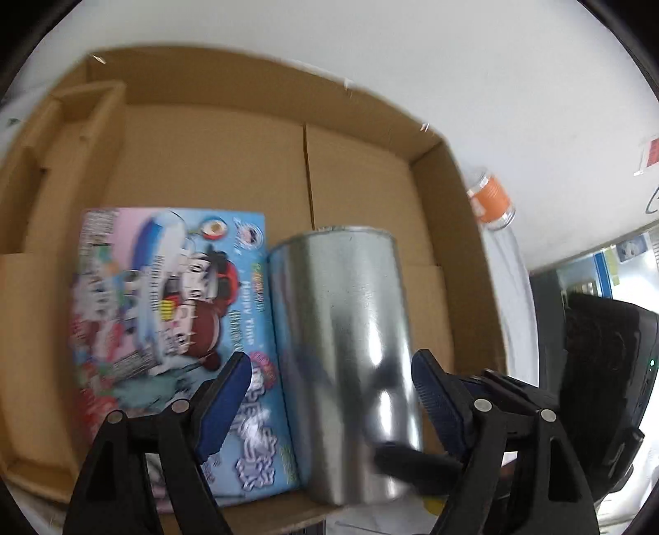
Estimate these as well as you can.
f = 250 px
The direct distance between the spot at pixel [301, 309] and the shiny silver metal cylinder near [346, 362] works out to 3.7 cm.
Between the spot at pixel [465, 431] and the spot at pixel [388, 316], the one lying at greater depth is the spot at pixel [388, 316].
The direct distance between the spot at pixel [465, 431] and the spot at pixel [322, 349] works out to 8.3 cm.
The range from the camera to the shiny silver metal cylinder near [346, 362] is 12.5 cm.
